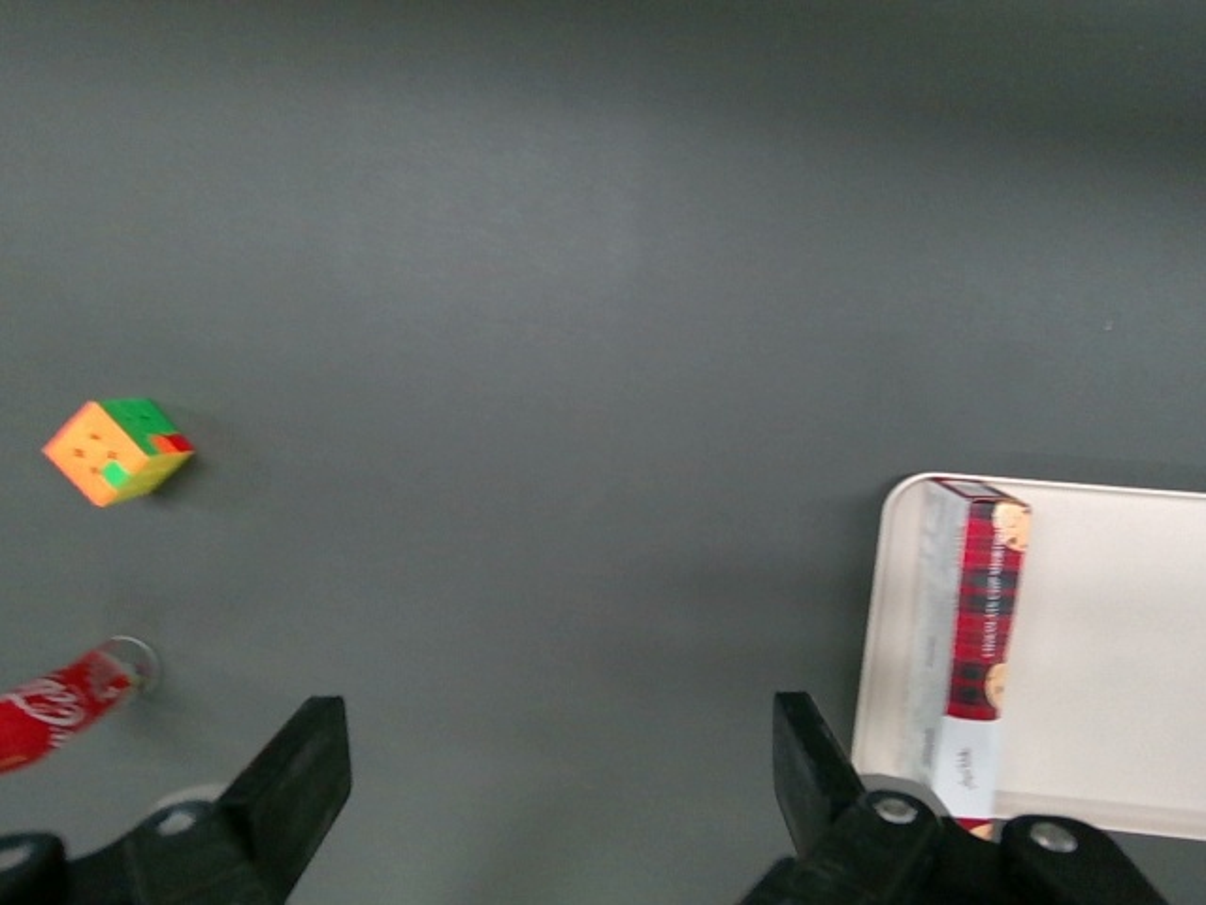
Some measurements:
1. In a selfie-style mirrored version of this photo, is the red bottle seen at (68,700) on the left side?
no
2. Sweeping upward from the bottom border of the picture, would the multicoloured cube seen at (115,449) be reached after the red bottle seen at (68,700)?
yes
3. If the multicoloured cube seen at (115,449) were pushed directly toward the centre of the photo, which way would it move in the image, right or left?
right
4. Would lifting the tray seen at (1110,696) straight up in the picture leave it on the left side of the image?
no
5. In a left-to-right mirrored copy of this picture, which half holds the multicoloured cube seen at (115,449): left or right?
right
